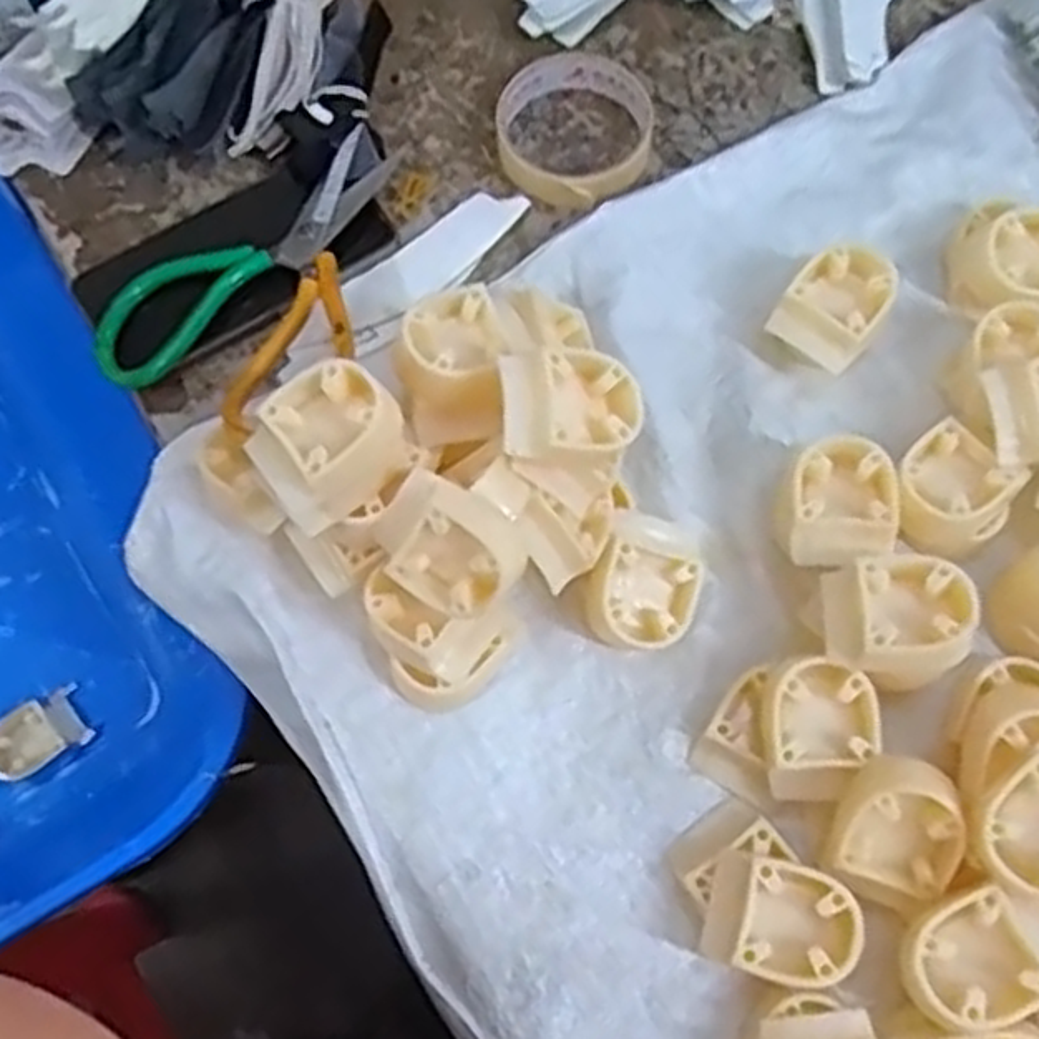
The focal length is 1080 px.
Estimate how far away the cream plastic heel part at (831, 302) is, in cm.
54.9
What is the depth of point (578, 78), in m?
0.592
